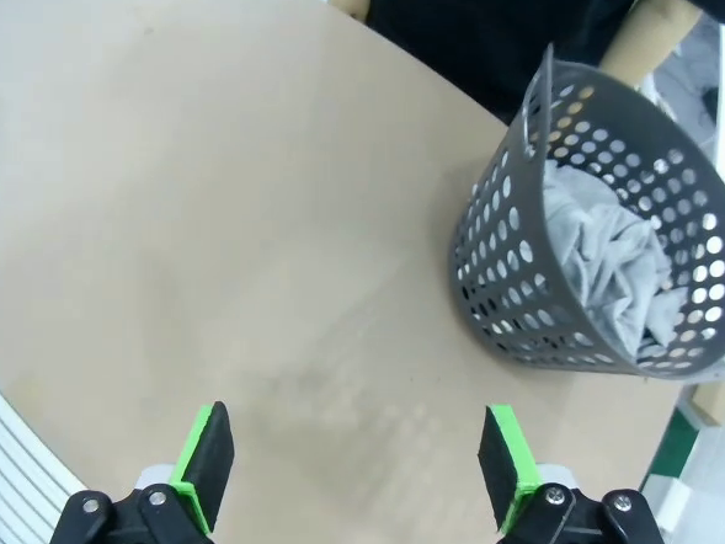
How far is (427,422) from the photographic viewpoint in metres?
0.399

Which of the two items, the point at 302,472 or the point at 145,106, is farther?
the point at 145,106

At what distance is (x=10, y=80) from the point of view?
40.6 centimetres

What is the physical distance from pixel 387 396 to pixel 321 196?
0.204 m

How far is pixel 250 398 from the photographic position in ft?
1.228

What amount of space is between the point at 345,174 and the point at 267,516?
338 millimetres

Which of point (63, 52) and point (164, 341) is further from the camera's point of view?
point (63, 52)

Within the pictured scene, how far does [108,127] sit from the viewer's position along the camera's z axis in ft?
1.362

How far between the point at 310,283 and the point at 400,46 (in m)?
0.354

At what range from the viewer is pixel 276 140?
17.55 inches

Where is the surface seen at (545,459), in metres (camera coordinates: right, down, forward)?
(0.193, 0.195, 0.412)

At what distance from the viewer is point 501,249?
0.302m

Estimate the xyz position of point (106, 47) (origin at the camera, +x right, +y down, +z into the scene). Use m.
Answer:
(-0.316, -0.283, 0.442)

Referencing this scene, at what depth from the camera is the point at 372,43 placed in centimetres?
50.8

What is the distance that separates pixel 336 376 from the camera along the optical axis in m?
0.395

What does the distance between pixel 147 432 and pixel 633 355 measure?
419mm

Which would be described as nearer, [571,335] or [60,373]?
[571,335]

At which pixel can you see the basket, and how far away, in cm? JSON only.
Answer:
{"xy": [506, 281], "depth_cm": 30.9}
